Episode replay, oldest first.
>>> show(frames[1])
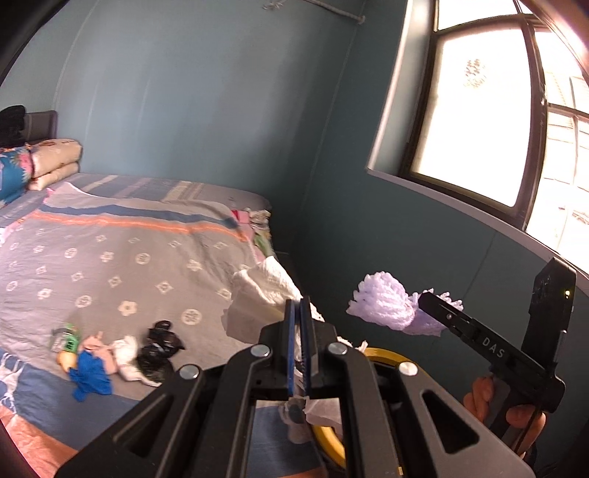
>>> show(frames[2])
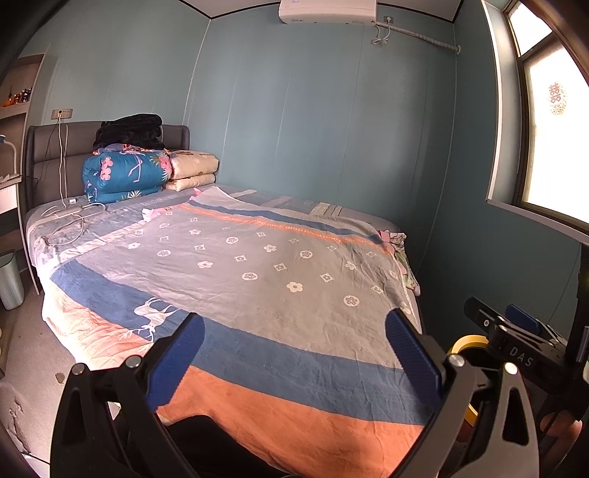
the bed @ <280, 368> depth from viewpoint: 0.355 m
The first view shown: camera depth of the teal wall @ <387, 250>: 0.731 m
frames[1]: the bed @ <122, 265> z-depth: 0.497 m
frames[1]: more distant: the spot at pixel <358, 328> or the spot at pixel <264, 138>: the spot at pixel <264, 138>
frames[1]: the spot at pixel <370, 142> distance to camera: 0.923 m
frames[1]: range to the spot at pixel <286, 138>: 1.544 m
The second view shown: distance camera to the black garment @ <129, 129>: 1.092 m
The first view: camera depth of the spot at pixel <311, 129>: 1.539 m
